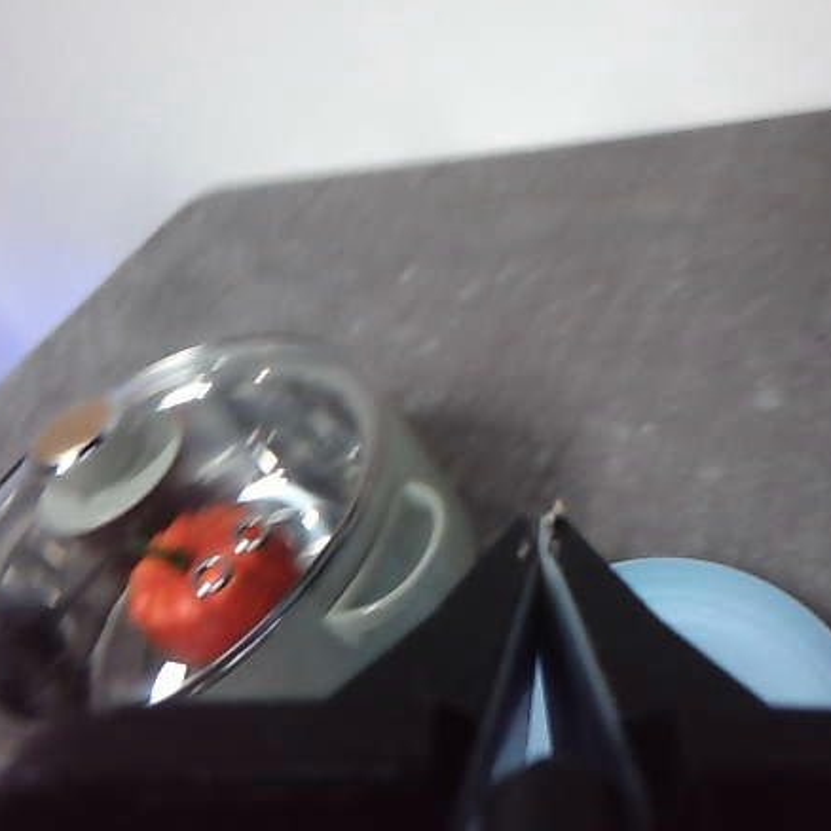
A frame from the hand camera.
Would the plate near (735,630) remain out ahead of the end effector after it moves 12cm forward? Yes
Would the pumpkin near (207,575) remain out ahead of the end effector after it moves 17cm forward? Yes
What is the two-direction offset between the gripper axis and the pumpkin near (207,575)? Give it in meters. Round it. It's 0.16m to the left and 0.16m down.
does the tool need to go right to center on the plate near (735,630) Yes
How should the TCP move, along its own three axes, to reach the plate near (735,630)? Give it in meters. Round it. Move the gripper 0.09m to the right, 0.19m down and 0.22m forward.
